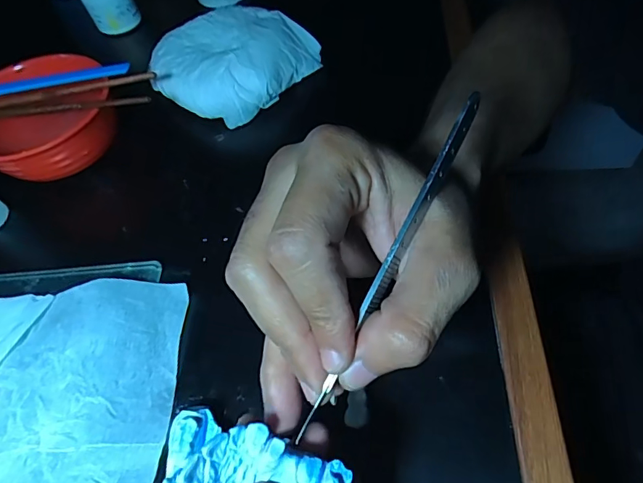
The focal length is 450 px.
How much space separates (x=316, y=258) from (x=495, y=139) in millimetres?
156

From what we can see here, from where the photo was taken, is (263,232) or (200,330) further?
(200,330)

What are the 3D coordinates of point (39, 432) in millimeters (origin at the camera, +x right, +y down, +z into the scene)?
(-139, 95, 249)

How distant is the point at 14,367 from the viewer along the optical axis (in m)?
0.270

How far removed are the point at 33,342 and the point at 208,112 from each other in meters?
0.199

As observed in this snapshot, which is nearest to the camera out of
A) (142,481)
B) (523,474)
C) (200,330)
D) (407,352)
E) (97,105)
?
(407,352)

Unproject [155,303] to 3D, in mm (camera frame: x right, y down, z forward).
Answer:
(-101, 37, 295)

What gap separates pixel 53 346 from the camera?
27.3 centimetres

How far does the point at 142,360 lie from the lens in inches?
10.83

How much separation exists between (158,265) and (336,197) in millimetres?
202

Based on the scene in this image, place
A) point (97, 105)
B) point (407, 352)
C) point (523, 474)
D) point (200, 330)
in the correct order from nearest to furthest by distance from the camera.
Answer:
point (407, 352), point (523, 474), point (200, 330), point (97, 105)

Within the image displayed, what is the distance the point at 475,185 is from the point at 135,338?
8.31 inches

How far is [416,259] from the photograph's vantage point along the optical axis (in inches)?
6.43

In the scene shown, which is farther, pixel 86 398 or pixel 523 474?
pixel 86 398

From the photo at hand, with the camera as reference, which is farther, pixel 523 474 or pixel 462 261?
pixel 523 474

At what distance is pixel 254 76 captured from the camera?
35.8 centimetres

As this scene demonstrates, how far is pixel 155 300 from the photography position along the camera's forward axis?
0.971 feet

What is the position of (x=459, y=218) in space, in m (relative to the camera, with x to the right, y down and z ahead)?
(0.055, -0.009, 0.171)

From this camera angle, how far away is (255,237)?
0.164 metres

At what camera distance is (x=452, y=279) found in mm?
156

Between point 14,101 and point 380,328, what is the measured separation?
1.081 feet

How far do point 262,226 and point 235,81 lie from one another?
231 millimetres

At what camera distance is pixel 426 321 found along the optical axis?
0.151 meters
